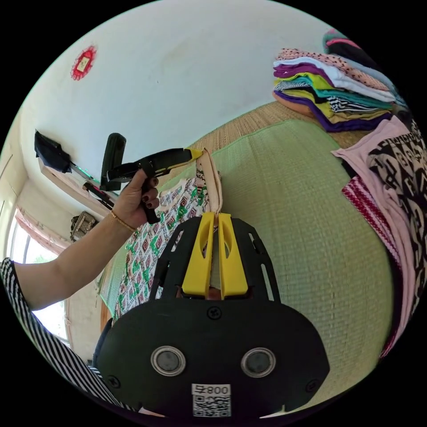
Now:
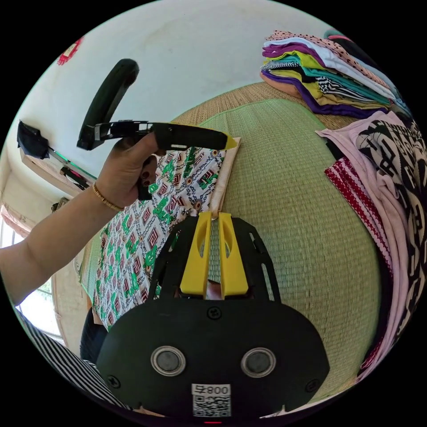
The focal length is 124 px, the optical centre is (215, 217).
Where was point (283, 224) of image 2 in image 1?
[310, 239]
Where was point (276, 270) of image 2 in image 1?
[304, 277]
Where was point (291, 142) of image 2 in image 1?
[311, 165]
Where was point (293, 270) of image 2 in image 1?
[320, 277]
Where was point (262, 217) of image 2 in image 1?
[292, 234]
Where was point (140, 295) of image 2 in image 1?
hidden
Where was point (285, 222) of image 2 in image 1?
[311, 237]
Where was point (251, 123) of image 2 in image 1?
[273, 147]
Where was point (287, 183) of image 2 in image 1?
[311, 203]
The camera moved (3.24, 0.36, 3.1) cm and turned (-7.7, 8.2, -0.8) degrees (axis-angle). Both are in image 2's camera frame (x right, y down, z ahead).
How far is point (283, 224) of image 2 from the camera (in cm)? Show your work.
Same point in image 1: (310, 239)
Lens distortion: too large to triangulate
Estimated depth ≈ 14.8 cm
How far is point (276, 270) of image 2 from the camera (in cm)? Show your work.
Same point in image 1: (304, 277)
Lens distortion: too large to triangulate
Estimated depth ≈ 13.2 cm
